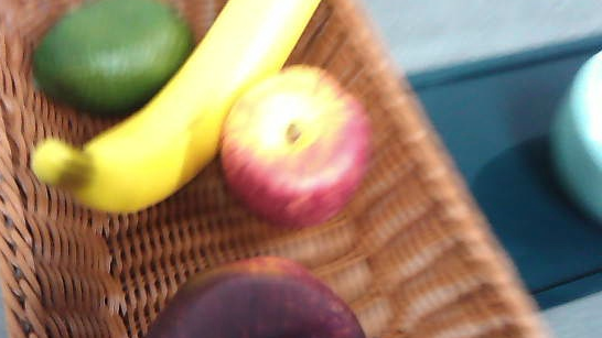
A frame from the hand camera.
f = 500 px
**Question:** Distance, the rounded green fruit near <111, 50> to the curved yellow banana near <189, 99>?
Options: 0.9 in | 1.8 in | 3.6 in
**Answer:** 1.8 in

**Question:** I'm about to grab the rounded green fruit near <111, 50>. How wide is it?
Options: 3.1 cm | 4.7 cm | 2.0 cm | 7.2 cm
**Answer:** 7.2 cm

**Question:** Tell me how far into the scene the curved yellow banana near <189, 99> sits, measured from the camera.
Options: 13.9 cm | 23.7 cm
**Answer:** 23.7 cm

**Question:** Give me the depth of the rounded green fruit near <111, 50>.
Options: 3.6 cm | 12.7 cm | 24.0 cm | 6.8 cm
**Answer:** 24.0 cm

